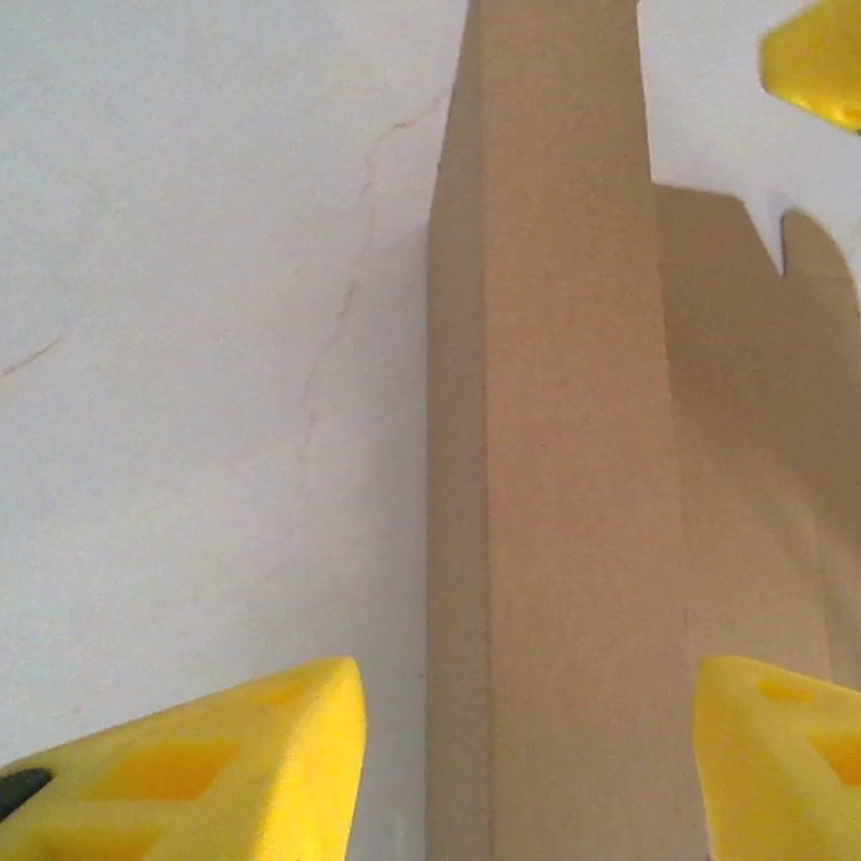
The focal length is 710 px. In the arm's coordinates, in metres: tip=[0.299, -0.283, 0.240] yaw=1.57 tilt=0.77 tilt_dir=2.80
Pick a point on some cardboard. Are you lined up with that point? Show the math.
Cardboard: at (574, 617)
Spot straight below the gripper: (371, 646)
Gap right in the picture ~ 0.030 m
Gap up in the picture ~ 0.010 m
Picture right, in the arm's axes = (cos(yaw), sin(yaw)) = (cos(1.57), sin(1.57)) = (0.001, 1.000)
Picture up, in the arm's axes = (-sin(yaw), cos(yaw)) = (-1.000, 0.001)
Move = gap right * picture right + gap up * picture up = 0.030 * (0.001, 1.000) + 0.010 * (-1.000, 0.001) = (-0.010, 0.030) m
Goal = tip + move = (0.299, -0.283) + (-0.010, 0.030) = (0.289, -0.253) m
Distance to move = sqrt((-0.010)**2 + 0.030**2) = 0.032 m
Lined up (within 0.02 m)? 0.032 >= 0.02, so no
